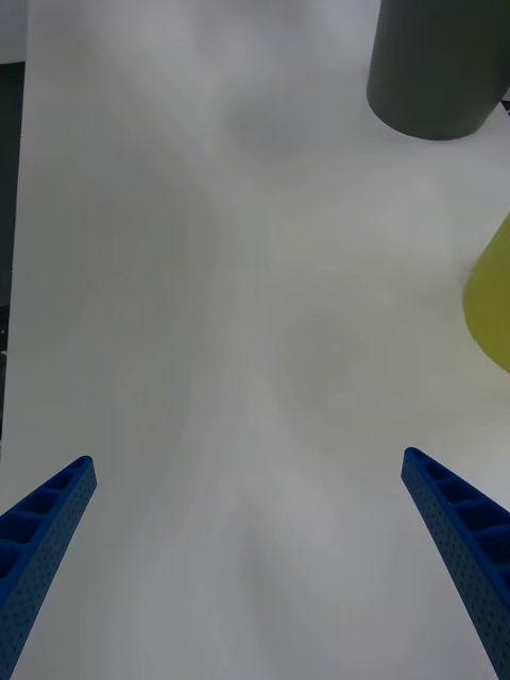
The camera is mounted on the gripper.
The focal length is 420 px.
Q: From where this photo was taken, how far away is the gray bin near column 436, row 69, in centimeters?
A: 43.6
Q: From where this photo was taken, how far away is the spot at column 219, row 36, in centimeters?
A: 60.8
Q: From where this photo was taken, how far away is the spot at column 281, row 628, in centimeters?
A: 30.0
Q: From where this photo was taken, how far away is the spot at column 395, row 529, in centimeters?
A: 33.5
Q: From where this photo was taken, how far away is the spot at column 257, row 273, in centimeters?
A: 42.9
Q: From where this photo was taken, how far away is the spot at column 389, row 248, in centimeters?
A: 45.3
